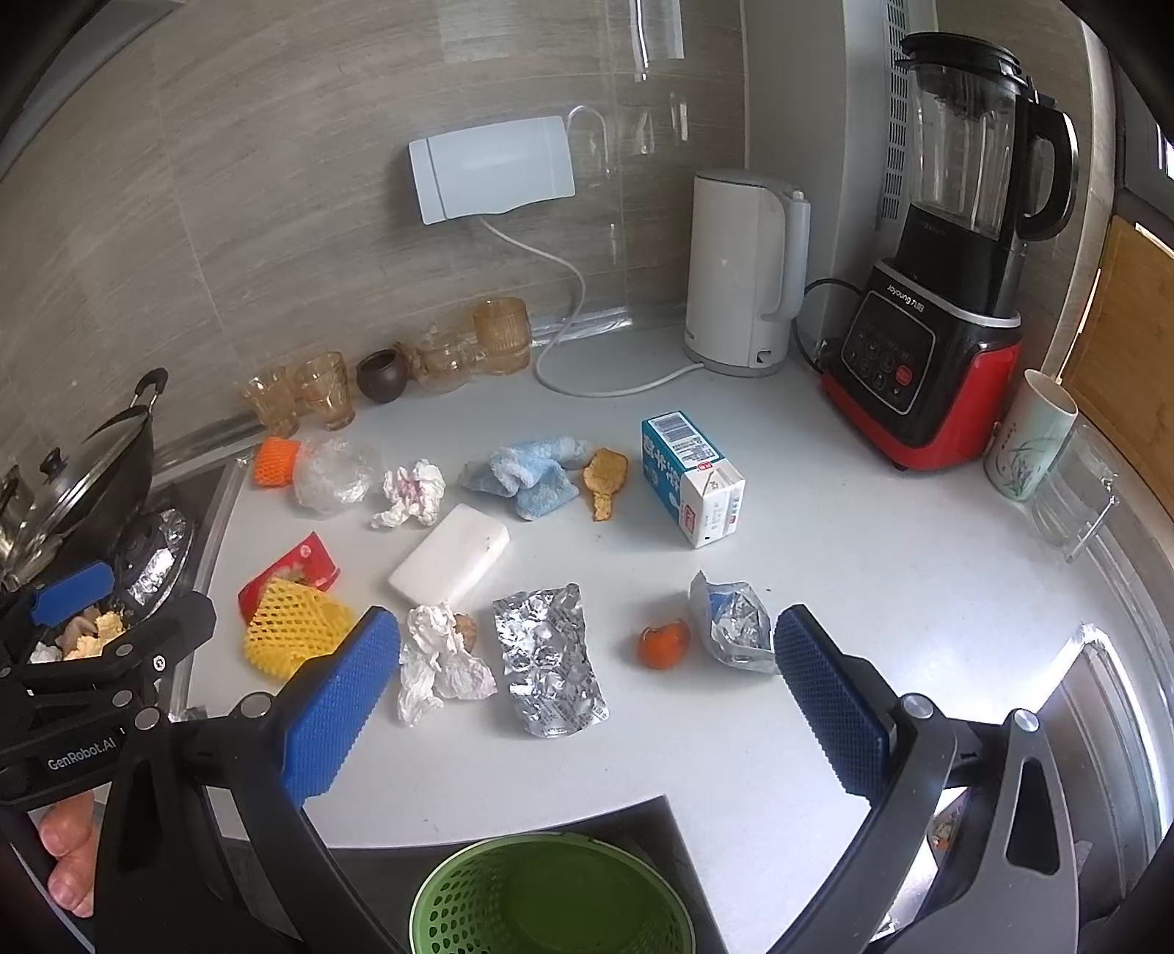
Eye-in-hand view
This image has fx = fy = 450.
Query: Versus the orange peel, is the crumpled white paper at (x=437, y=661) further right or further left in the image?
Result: left
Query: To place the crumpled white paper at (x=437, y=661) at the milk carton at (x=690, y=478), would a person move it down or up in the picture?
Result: up
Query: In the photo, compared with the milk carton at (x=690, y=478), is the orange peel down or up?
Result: down
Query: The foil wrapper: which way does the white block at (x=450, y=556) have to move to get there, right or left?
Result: right
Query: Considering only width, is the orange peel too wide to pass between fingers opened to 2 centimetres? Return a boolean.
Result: True
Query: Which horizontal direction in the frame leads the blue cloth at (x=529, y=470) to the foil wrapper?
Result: right
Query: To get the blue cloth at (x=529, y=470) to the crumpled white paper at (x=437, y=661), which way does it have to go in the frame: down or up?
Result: down
